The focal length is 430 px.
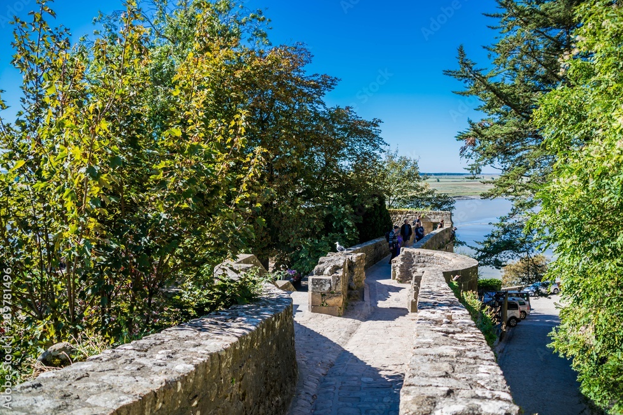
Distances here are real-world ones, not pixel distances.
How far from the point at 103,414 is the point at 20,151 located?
311cm

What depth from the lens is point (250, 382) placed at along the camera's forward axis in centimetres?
393

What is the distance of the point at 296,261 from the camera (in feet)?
52.4

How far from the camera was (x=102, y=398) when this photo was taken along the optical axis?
7.63 feet

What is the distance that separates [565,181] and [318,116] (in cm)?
1074

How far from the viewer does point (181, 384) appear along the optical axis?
2.73 metres

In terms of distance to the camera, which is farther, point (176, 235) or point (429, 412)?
point (176, 235)

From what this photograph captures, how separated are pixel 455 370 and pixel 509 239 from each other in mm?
18474

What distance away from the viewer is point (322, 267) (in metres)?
10.4

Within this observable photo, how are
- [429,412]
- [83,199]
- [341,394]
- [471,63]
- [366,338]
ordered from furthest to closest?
[471,63] > [366,338] > [341,394] > [83,199] > [429,412]

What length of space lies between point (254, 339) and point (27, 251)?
2.41 metres

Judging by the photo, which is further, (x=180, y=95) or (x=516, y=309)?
(x=516, y=309)

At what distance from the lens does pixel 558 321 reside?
2325 centimetres

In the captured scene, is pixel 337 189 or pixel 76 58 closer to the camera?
pixel 76 58

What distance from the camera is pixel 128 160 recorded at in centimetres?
443

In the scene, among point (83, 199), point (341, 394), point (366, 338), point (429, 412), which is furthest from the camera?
point (366, 338)

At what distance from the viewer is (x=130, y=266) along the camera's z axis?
4.38 metres

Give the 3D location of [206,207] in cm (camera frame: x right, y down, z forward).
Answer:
(-114, 0, 460)

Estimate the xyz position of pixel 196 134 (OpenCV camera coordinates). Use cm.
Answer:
(-126, -80, 467)

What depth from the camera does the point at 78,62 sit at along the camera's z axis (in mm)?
4298

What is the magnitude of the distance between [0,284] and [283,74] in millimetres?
13749

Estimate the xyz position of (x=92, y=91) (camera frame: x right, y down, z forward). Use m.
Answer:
(-2.24, -1.19, 4.33)

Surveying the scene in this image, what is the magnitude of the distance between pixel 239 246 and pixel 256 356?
1231 millimetres
